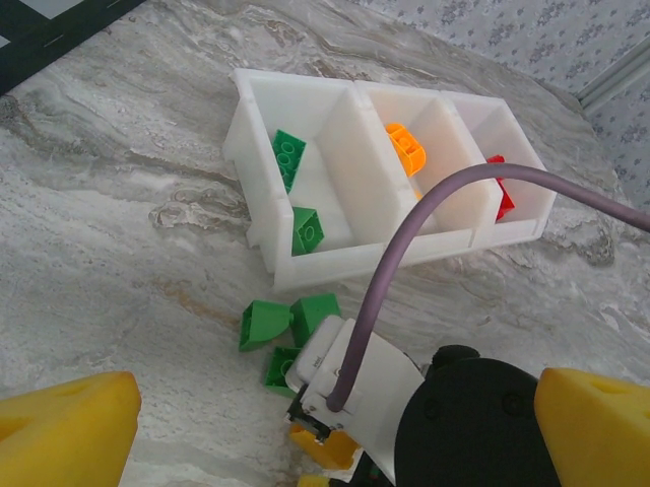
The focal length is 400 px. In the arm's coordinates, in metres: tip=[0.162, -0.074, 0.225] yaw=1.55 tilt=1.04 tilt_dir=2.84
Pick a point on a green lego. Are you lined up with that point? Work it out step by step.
Green lego: pixel (310, 309)
Going straight down, the gripper lands at: (193, 446)
Error right in the image ≈ 0.067 m
Error up in the image ≈ 0.096 m
Image right, in the arm's axes = (cos(yaw), sin(yaw)) = (cos(1.55), sin(1.55)) = (0.021, 1.000)
Image up, in the arm's axes = (-sin(yaw), cos(yaw)) = (-1.000, 0.021)
Move = error right * image right + error up * image up = 0.067 * (0.021, 1.000) + 0.096 * (-1.000, 0.021) = (-0.095, 0.069) m
Target = tip + move = (0.162, -0.074) + (-0.095, 0.069) = (0.067, -0.005) m
Distance to move = sqrt((-0.095)^2 + 0.069^2) = 0.117 m
Lined up (within 0.02 m)? 0.117 >= 0.02, so no
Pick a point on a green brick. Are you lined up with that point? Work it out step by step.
Green brick: pixel (282, 357)
Going straight down, the gripper lands at: (193, 446)
Error right in the image ≈ 0.054 m
Error up in the image ≈ 0.062 m
Image right, in the arm's axes = (cos(yaw), sin(yaw)) = (cos(1.55), sin(1.55)) = (0.021, 1.000)
Image up, in the arm's axes = (-sin(yaw), cos(yaw)) = (-1.000, 0.021)
Move = error right * image right + error up * image up = 0.054 * (0.021, 1.000) + 0.062 * (-1.000, 0.021) = (-0.061, 0.055) m
Target = tip + move = (0.162, -0.074) + (-0.061, 0.055) = (0.101, -0.019) m
Distance to move = sqrt((-0.061)^2 + 0.055^2) = 0.082 m
Lined up (within 0.02 m)? 0.082 >= 0.02, so no
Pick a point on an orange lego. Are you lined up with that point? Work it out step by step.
Orange lego: pixel (411, 152)
Going straight down, the gripper lands at: (193, 446)
Error right in the image ≈ 0.177 m
Error up in the image ≈ 0.295 m
Image right, in the arm's axes = (cos(yaw), sin(yaw)) = (cos(1.55), sin(1.55)) = (0.021, 1.000)
Image up, in the arm's axes = (-sin(yaw), cos(yaw)) = (-1.000, 0.021)
Move = error right * image right + error up * image up = 0.177 * (0.021, 1.000) + 0.295 * (-1.000, 0.021) = (-0.291, 0.183) m
Target = tip + move = (0.162, -0.074) + (-0.291, 0.183) = (-0.129, 0.109) m
Distance to move = sqrt((-0.291)^2 + 0.183^2) = 0.344 m
Lined up (within 0.02 m)? 0.344 >= 0.02, so no
